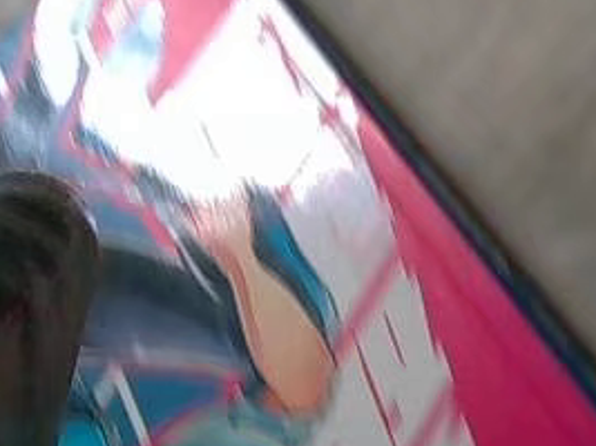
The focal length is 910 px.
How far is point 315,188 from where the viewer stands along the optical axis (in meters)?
0.17

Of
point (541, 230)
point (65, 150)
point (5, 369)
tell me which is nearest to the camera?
point (5, 369)

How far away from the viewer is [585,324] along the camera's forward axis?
0.443ft

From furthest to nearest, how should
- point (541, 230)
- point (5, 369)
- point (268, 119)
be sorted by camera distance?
point (268, 119) > point (541, 230) > point (5, 369)

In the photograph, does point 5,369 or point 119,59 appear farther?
point 119,59

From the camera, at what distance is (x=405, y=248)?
154 mm

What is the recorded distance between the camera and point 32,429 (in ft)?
0.26

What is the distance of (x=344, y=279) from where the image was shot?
15.8cm

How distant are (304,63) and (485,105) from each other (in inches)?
1.62

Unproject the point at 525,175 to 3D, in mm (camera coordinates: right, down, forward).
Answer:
(39, -8, 150)

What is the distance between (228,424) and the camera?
0.522ft

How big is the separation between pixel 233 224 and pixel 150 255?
0.065 feet

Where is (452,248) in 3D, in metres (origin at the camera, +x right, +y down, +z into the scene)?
(0.026, 0.004, 0.149)

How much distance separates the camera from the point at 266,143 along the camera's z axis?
0.18 meters

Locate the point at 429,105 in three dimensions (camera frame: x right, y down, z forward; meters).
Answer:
(0.025, -0.022, 0.167)

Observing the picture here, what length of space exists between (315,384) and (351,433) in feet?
0.04

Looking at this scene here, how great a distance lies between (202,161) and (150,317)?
3.4 centimetres

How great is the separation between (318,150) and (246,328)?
3.7 cm

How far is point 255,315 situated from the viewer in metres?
0.17

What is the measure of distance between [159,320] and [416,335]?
5.5 cm

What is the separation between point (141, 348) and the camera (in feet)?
0.57

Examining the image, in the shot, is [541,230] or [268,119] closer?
[541,230]
